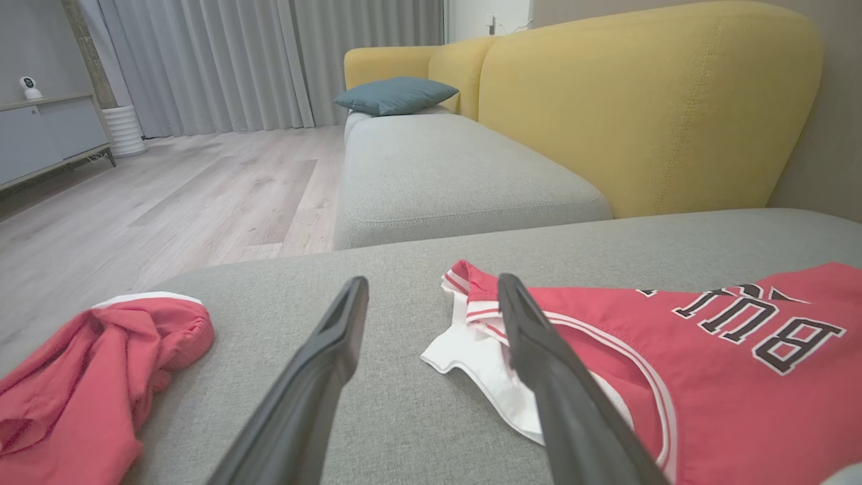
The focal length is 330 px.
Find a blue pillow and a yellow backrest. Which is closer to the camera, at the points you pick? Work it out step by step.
Blue pillow: at (402, 95), depth ≈ 156.4 cm
Yellow backrest: at (656, 96), depth ≈ 58.6 cm
Comparison: 58.6 < 156.4
Answer: yellow backrest
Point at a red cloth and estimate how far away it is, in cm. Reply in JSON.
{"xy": [76, 395], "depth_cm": 19.5}
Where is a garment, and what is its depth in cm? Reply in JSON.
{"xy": [728, 362], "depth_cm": 21.3}
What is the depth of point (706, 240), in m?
0.403
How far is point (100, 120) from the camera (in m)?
2.162
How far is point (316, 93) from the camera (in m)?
3.311
